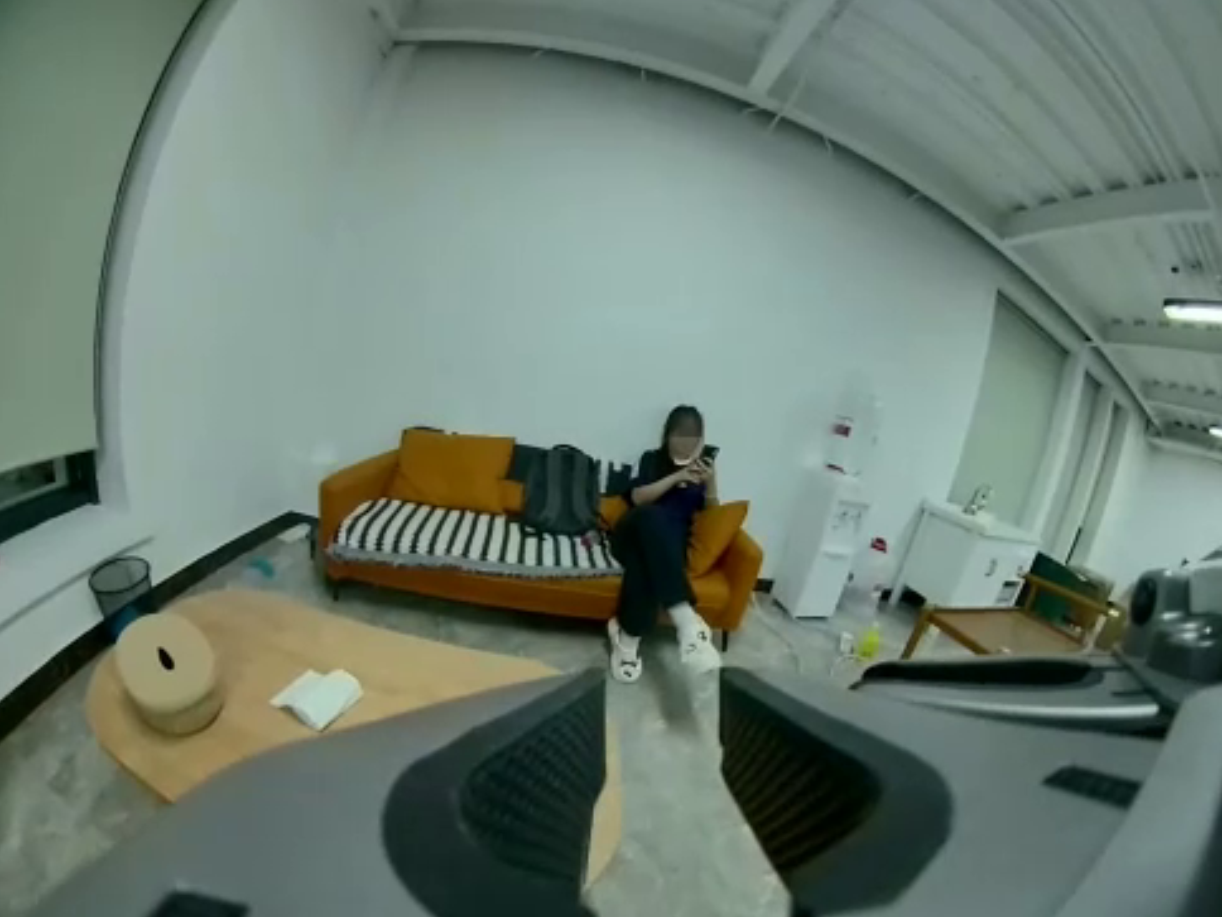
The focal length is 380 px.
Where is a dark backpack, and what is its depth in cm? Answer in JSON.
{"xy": [564, 481], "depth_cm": 167.9}
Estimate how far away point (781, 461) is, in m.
2.062
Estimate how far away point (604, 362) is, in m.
1.763
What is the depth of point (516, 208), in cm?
149.3
